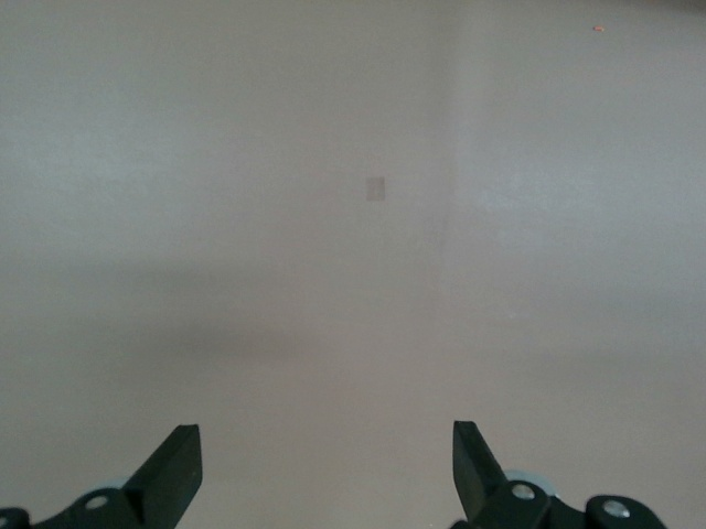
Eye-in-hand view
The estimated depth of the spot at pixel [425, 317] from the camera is 56 centimeters.
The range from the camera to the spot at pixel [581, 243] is 55 centimeters.
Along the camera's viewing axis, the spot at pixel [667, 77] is 52 centimeters out.
